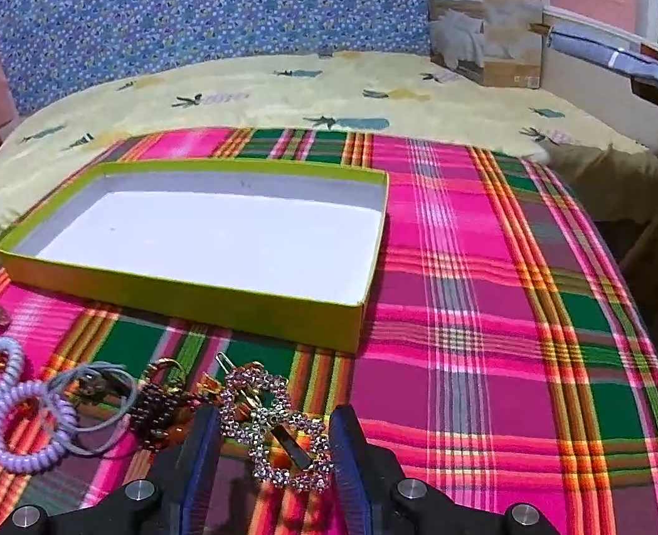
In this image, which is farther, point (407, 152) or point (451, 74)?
point (451, 74)

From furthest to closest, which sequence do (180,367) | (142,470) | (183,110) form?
(183,110) → (180,367) → (142,470)

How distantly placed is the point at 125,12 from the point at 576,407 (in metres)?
1.611

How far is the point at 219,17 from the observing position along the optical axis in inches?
46.89

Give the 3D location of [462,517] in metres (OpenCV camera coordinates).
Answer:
(0.029, 0.049, 0.063)

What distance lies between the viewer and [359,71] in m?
1.186

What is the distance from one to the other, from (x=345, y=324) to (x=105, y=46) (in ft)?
4.992

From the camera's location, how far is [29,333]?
19.5cm

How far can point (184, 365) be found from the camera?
0.186m

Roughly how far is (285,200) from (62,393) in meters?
0.222

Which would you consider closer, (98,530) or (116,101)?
(98,530)

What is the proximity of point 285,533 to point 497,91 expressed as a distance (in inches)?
55.14

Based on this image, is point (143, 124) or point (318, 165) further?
point (143, 124)

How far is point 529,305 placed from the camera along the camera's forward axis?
22.9 centimetres

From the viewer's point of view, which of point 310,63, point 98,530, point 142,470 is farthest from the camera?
point 310,63

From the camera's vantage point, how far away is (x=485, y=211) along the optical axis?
317 mm

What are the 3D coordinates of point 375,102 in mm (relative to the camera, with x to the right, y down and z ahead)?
(121, -398, 868)

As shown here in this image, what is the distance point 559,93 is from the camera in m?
1.174

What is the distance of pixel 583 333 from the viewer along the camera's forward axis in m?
0.211

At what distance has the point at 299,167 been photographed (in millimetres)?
302

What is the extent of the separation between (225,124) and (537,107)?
968 millimetres

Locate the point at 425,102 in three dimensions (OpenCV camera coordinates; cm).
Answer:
(25.2, -41.6, 89.3)

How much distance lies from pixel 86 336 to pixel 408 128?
0.670 metres
